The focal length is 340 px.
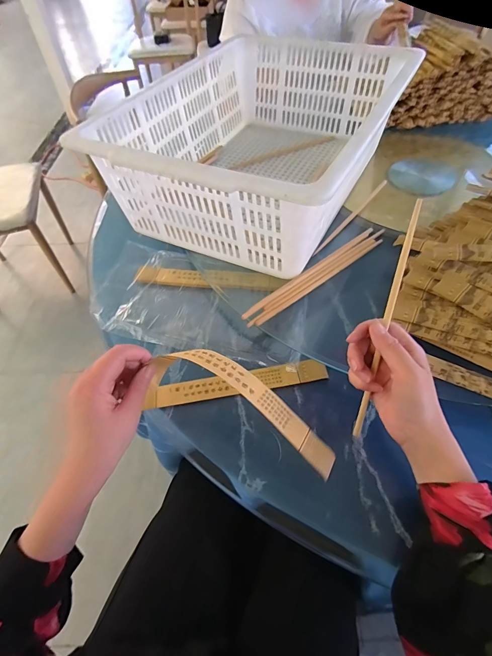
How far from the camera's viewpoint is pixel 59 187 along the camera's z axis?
6.028ft

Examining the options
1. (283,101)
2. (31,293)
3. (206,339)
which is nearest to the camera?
(206,339)

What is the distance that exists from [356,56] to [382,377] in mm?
585

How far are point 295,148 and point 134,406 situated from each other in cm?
59.4

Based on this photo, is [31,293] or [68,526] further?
[31,293]

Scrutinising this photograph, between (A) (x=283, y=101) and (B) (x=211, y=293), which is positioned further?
(A) (x=283, y=101)

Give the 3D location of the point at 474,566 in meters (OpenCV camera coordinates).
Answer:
(0.186, 0.193, 0.277)

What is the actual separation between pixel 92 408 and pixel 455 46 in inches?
34.39

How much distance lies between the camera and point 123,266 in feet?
1.911

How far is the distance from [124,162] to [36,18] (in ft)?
5.576

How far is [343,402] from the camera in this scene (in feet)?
1.400

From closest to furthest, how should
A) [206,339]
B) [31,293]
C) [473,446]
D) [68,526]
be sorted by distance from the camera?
[68,526] → [473,446] → [206,339] → [31,293]

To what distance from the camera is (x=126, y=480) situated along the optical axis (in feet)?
3.506

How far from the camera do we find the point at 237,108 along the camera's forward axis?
0.721 m

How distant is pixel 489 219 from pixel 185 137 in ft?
1.677

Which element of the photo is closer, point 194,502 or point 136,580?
point 136,580

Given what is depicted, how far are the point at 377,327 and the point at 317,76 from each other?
0.575 metres

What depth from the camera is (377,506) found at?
1.167 ft

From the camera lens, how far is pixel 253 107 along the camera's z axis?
0.750m

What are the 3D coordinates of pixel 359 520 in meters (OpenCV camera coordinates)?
(0.118, 0.200, 0.354)

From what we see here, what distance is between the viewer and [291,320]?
485 millimetres

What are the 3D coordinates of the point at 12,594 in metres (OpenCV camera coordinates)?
(-0.216, 0.247, 0.316)

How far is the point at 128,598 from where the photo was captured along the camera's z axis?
50.3 cm
